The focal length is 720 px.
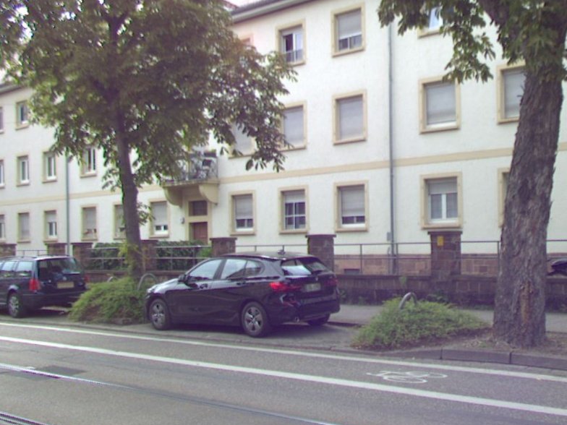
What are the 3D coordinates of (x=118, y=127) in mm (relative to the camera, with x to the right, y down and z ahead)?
(-3657, -1860, 16736)

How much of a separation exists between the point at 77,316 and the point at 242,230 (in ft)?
41.8

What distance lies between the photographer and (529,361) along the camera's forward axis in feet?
28.5

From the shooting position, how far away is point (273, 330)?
40.5 ft

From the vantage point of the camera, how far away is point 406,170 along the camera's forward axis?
914 inches

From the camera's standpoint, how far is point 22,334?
15807mm

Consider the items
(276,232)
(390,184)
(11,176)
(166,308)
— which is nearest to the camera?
(166,308)

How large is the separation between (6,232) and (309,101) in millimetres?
23004

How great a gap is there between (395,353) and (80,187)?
2880 centimetres

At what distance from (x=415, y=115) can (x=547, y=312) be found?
14136 mm

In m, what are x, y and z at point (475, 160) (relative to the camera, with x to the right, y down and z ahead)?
(5.83, -1.54, 21.44)

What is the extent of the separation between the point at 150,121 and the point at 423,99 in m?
8.99

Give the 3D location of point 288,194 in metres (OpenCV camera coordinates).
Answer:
(0.25, -0.64, 26.76)

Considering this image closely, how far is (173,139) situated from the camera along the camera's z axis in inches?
665

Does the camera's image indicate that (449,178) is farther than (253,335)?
Yes

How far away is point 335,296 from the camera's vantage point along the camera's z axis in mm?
12991

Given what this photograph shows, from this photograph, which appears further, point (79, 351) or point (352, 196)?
point (352, 196)

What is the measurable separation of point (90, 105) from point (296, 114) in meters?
9.21

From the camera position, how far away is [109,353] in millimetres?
11725

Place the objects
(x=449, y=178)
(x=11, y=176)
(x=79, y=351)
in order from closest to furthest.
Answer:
1. (x=79, y=351)
2. (x=449, y=178)
3. (x=11, y=176)

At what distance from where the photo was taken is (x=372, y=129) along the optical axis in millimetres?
24177

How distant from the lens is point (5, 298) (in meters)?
18.3

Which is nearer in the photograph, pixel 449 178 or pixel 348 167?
pixel 449 178
